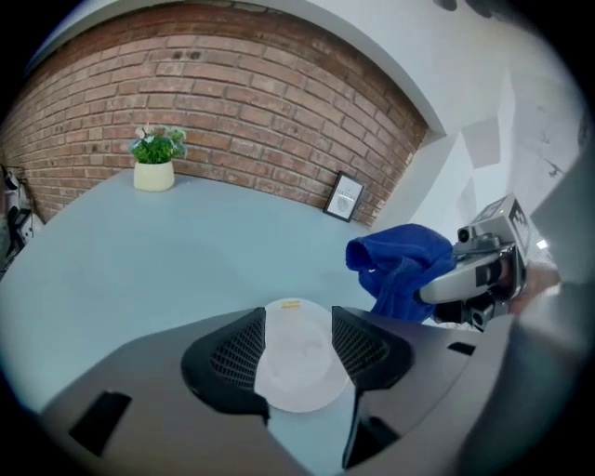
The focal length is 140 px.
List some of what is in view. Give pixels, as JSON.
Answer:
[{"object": "plate", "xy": [295, 358]}, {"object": "potted plant", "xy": [153, 166]}, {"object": "brick wall", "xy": [232, 103]}]

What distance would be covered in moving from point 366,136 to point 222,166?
615 mm

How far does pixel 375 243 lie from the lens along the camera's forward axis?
11.5cm

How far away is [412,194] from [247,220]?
2.575ft

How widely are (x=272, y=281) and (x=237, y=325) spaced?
196 millimetres

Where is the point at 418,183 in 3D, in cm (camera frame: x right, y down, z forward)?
(62.1, -28.6, 55.8)

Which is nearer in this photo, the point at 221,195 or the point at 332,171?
the point at 221,195

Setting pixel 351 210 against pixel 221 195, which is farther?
pixel 351 210

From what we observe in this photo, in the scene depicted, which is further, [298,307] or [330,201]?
[330,201]

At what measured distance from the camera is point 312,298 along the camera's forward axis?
0.855 feet

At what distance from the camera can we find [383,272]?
11.5cm

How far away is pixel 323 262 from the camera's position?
361mm

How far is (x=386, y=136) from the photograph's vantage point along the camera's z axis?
1.653 feet

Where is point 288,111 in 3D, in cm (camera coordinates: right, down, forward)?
(-3.2, -45.7, 39.5)

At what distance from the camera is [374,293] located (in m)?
0.123

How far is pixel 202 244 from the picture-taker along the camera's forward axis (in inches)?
9.81

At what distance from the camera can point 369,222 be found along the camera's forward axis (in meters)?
0.813

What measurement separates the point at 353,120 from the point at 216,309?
735 millimetres
